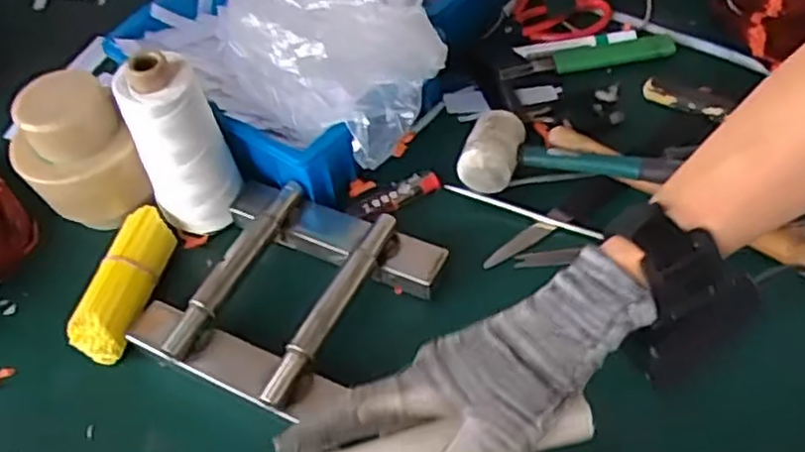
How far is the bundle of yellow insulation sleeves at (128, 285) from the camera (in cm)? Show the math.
Opposite edges: (157, 209), (84, 355)
Physical size ≈ 13.5 cm
Size in pixels = sqrt((157 - 84)^2 + (355 - 209)^2) = 163 px
Focal length ≈ 720 px
Depth = focal length * physical size / size in pixels = 720 * 13.5 / 163 = 59.6 cm
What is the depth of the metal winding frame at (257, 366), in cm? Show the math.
Opposite edges: (388, 214), (238, 397)
Physical size ≈ 18.8 cm
Size in pixels = sqrt((388 - 238)^2 + (397 - 214)^2) = 237 px
Depth = focal length * physical size / size in pixels = 720 * 18.8 / 237 = 57.1 cm
